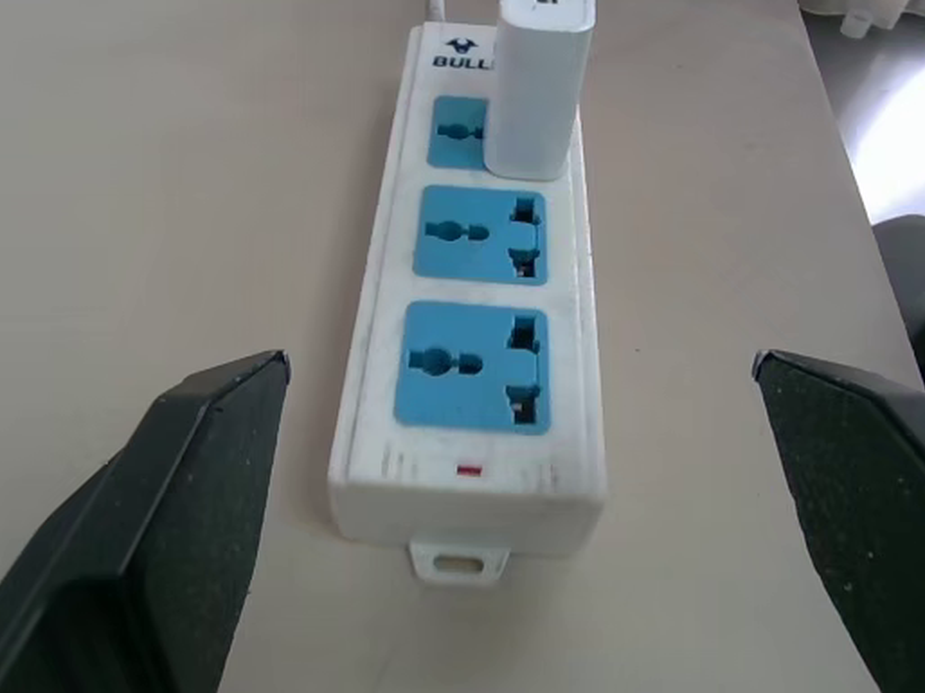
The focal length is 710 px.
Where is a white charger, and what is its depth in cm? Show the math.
Position in the image: (547, 13)
Opposite edges: (495, 62), (583, 71)
Size in pixels = sqrt((583 - 495)^2 + (71 - 62)^2) = 88 px
Real size ≈ 2.1 cm
Distance = focal length * real size / size in pixels = 710 * 2.1 / 88 = 16.9 cm
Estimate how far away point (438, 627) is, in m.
0.158
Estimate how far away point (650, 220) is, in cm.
24.2
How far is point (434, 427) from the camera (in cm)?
14.7
